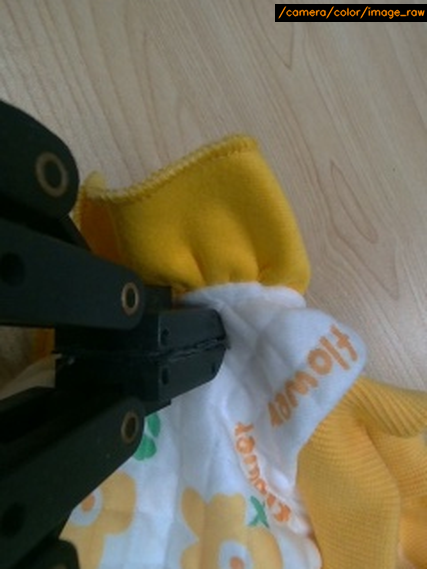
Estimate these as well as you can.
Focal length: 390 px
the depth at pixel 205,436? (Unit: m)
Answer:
0.095 m
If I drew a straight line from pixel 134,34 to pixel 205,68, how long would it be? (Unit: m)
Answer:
0.024 m
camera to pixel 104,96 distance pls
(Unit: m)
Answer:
0.114 m
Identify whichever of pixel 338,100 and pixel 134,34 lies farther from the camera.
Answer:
pixel 338,100
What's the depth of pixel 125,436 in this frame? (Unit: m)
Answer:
0.070 m
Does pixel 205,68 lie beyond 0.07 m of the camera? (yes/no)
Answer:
yes
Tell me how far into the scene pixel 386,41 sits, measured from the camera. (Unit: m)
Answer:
0.174 m
